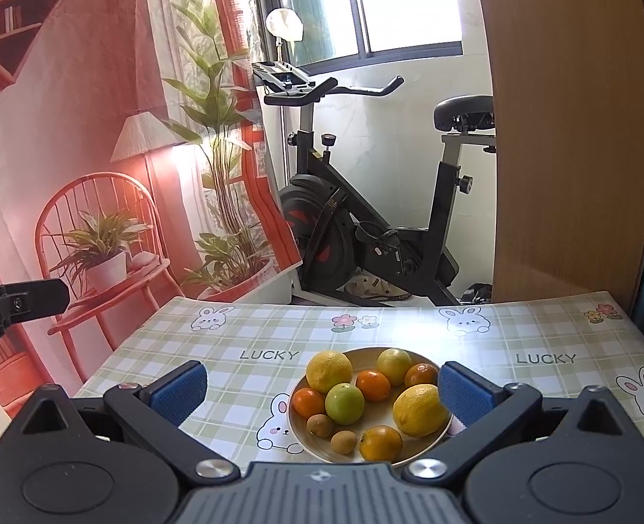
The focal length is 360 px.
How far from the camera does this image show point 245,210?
4.270ft

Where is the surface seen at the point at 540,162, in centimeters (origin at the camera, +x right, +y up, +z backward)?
(37.4, 17.4, -52.8)

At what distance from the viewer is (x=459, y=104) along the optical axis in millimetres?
766

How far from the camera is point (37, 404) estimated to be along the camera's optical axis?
0.207 feet

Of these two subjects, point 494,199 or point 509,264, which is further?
point 494,199

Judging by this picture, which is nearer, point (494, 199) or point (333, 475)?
point (333, 475)

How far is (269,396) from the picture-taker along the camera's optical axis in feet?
1.463

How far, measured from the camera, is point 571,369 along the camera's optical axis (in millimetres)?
374

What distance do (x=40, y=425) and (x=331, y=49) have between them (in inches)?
68.80

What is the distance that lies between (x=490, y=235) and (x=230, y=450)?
118.1cm

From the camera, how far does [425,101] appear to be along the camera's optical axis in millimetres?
1204

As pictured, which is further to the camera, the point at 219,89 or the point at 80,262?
the point at 219,89

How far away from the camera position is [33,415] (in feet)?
0.198

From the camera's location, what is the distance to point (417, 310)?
22.75 inches

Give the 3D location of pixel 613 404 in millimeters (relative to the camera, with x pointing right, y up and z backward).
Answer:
(70, -33, -61)

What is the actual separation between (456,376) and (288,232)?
1.307 metres

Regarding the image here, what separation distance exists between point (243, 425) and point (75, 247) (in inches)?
28.70
